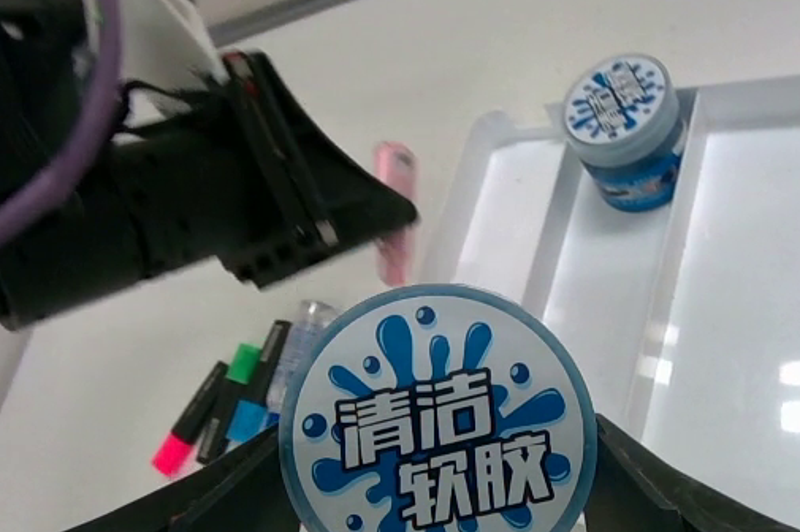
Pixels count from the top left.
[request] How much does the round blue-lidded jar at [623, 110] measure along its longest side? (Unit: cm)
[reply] 9.0
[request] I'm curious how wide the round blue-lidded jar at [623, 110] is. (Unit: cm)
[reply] 5.9
